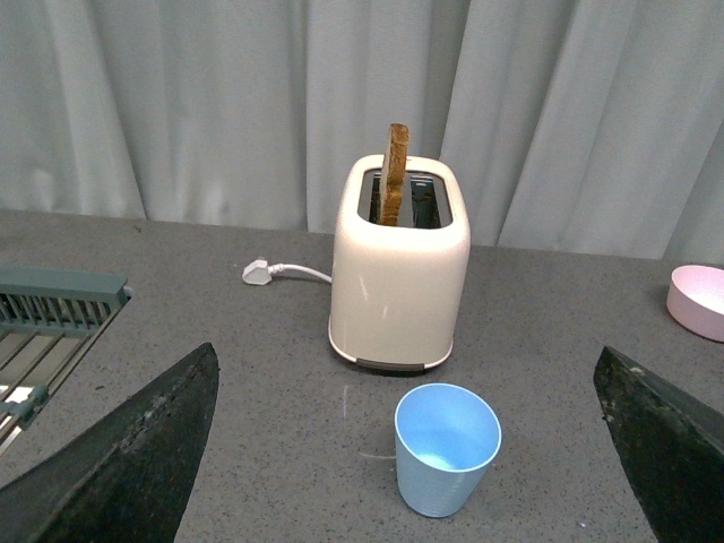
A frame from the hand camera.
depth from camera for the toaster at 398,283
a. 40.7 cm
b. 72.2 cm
a
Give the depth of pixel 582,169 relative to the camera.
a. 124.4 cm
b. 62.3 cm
b
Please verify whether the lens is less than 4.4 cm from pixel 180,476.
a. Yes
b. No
b
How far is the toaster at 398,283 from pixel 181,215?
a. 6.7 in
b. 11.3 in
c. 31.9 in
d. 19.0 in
d
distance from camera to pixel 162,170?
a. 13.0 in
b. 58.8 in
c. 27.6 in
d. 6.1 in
c
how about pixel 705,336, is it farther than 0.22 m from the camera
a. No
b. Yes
b
